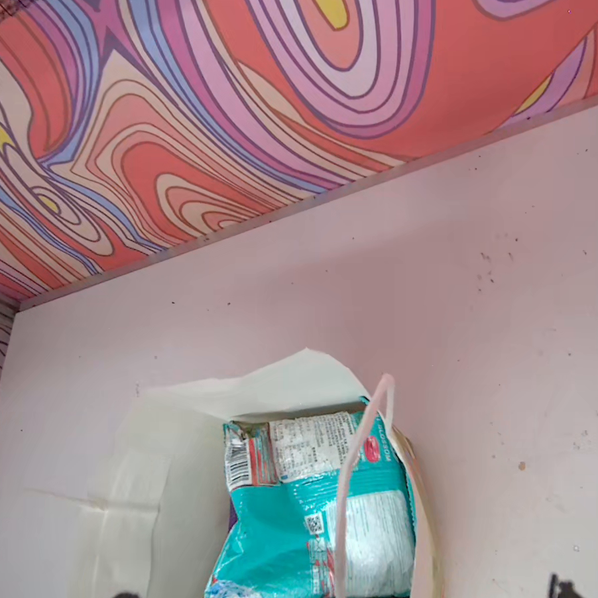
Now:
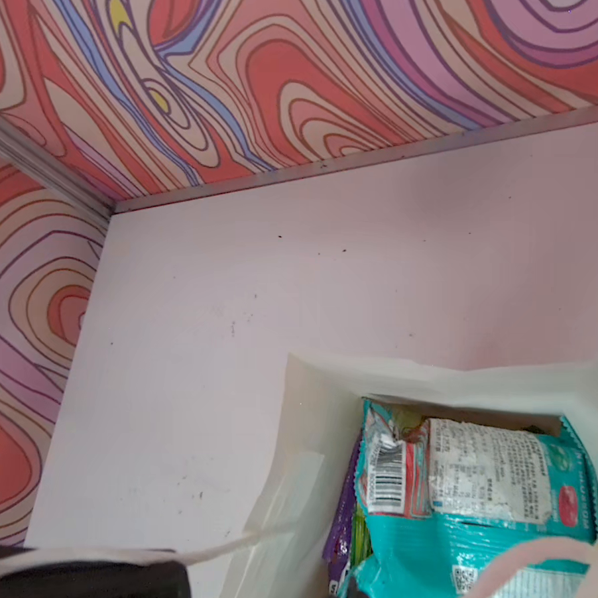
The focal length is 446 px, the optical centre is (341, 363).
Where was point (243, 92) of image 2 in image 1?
[123, 187]
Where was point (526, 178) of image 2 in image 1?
[363, 222]
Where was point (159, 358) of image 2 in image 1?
[68, 433]
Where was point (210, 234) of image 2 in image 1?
[110, 313]
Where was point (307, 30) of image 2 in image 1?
[167, 132]
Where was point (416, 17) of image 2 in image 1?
[252, 114]
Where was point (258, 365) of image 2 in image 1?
hidden
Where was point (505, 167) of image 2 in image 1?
[347, 216]
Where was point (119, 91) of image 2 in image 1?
[10, 201]
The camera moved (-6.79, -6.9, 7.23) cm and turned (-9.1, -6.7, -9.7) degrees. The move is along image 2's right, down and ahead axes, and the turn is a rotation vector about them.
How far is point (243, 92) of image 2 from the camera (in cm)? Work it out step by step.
Same point in image 1: (123, 187)
Lens distortion: small, but non-square pixels can throw off triangulation
Depth by eye ≈ 56.1 cm
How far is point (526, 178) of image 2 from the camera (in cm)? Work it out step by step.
Same point in image 1: (363, 222)
Lens distortion: small, but non-square pixels can throw off triangulation
Depth by eye ≈ 49.0 cm
